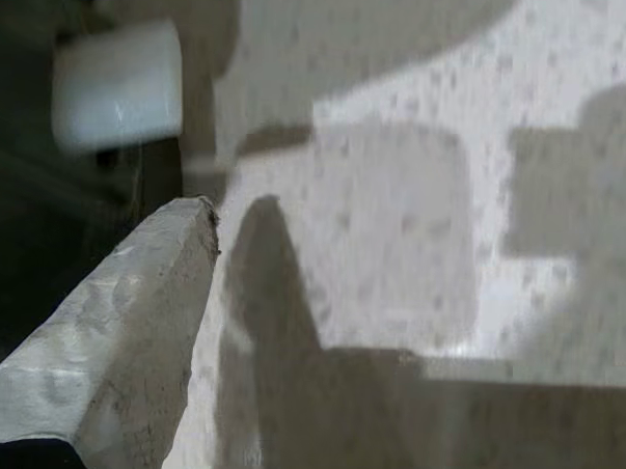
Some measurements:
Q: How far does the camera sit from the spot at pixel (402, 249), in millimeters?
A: 145 mm
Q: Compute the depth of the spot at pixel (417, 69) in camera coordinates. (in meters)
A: 0.153 m
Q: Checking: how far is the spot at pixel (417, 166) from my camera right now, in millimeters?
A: 148 mm
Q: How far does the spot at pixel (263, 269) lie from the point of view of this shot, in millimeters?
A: 155 mm
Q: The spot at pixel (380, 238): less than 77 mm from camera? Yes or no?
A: no
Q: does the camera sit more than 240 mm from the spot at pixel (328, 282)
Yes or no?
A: no
